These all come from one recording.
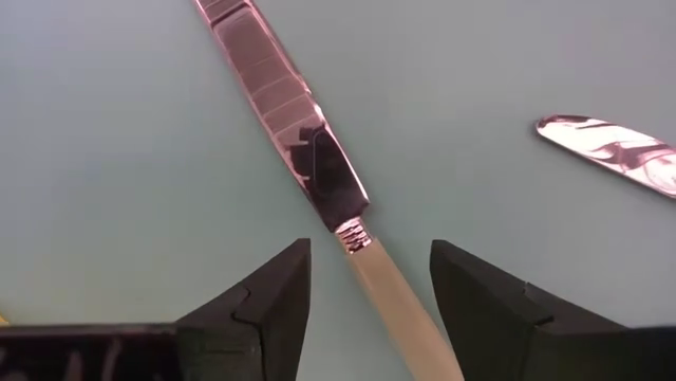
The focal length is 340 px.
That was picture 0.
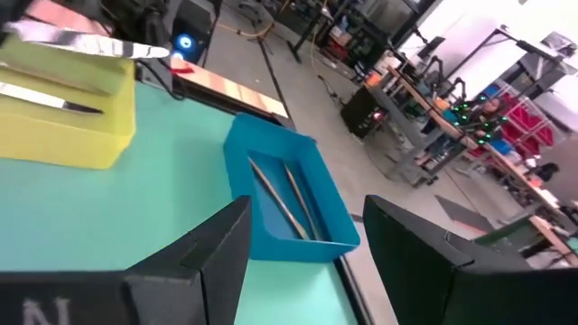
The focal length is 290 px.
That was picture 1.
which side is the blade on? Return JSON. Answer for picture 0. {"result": "right"}
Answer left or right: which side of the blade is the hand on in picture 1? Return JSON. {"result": "right"}
